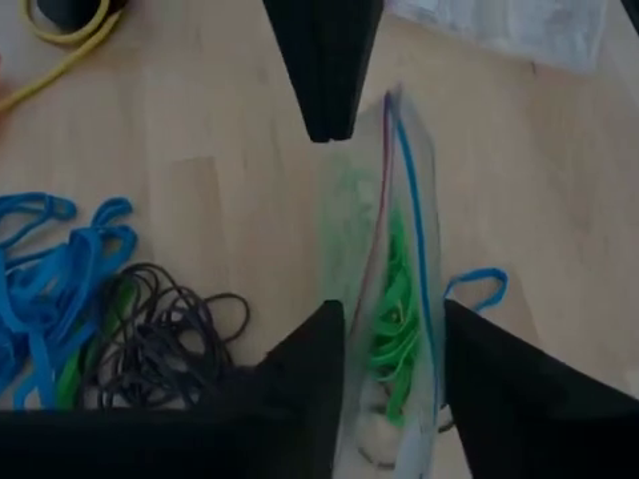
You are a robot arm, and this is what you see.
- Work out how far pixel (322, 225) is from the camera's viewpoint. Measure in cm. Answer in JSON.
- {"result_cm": 27.1}
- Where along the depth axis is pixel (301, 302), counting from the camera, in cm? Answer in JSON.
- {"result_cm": 25.5}
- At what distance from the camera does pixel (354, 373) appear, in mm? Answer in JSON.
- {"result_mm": 235}
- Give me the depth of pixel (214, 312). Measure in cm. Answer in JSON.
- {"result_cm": 25.5}
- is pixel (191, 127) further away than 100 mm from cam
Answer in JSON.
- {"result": true}
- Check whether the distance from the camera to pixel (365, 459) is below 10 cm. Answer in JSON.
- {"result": false}
